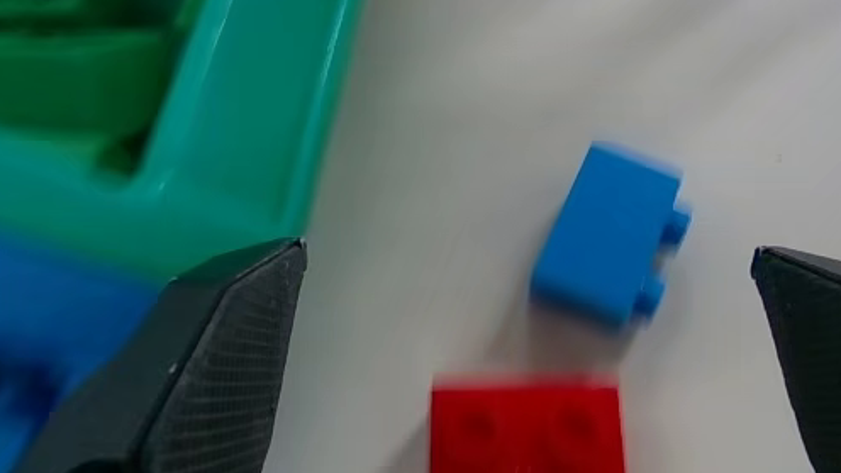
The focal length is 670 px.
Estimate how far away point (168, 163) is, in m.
0.098
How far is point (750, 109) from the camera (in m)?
0.156
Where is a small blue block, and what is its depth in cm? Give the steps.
Location: (621, 214)
Edge pixels: (558, 216), (657, 252)
Span in the image = sqrt((657 - 558)^2 + (252 - 216)^2) = 105 px
Actual span ≈ 2.1 cm
Depth = focal length * actual span / span in the image = 670 * 2.1 / 105 = 13.4 cm
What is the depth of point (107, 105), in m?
0.148
